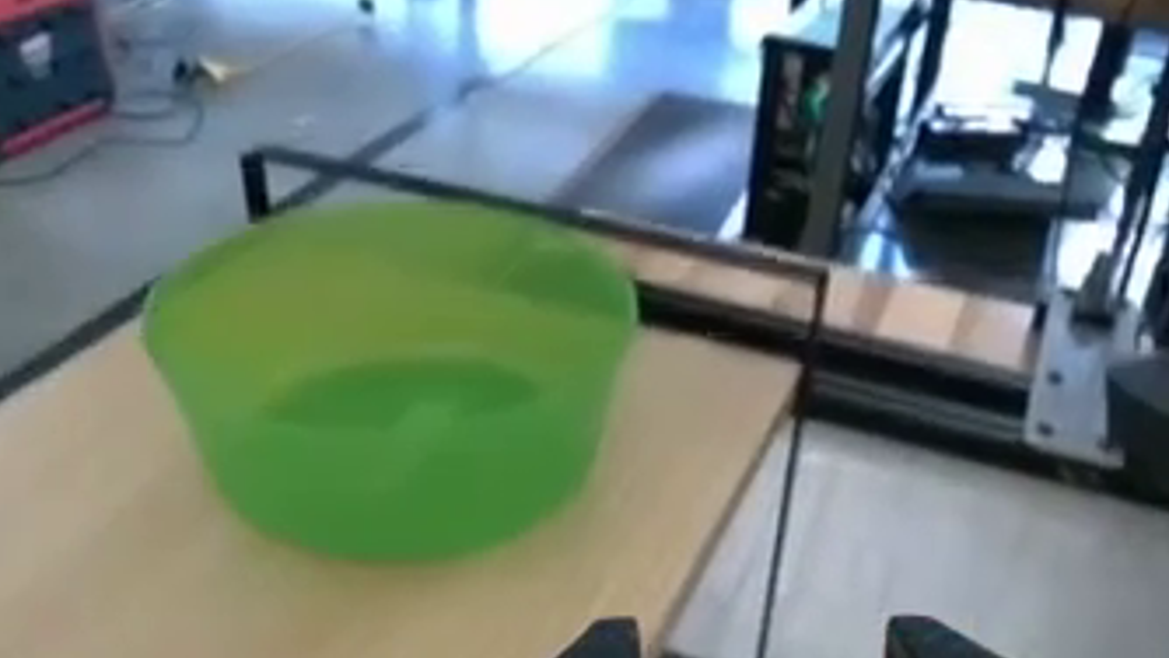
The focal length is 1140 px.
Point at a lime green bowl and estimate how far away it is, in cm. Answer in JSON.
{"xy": [383, 337], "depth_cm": 31.9}
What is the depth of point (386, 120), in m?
3.208
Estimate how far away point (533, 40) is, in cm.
389.3
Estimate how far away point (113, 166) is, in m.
2.825
